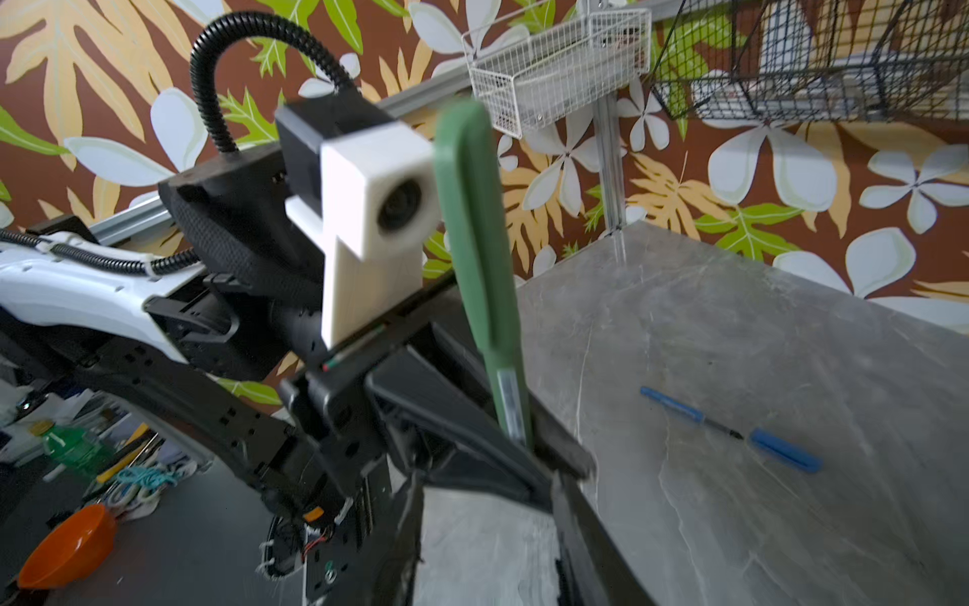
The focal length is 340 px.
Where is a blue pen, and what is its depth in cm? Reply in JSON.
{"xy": [681, 409], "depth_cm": 43.9}
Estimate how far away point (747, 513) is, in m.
0.344
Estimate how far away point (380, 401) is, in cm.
13.1
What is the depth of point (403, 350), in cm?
13.5
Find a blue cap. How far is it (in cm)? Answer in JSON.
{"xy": [786, 457], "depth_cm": 36.4}
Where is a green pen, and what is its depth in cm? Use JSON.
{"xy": [474, 236], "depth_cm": 7.5}
